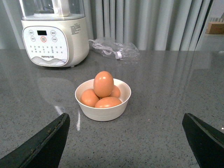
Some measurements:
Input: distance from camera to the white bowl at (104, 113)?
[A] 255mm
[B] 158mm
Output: [A] 255mm
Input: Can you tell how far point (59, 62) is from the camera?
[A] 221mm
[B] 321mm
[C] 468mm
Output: [C] 468mm
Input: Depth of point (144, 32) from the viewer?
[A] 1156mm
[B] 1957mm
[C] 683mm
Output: [C] 683mm
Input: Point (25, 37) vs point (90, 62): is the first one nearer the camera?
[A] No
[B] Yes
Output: [B] Yes
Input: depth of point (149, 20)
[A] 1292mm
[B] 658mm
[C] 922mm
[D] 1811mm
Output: [B] 658mm
